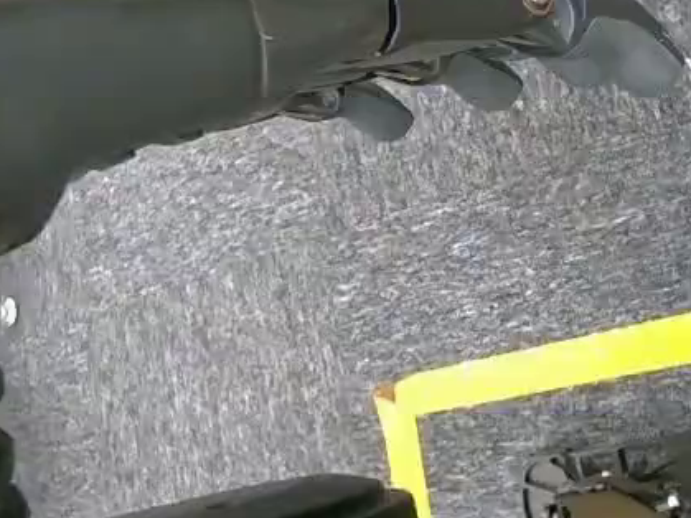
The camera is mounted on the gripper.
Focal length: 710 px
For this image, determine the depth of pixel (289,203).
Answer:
86.3cm
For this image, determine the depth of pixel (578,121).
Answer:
63.7cm
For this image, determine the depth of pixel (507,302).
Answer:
67.0cm
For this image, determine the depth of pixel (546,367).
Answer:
64.1cm
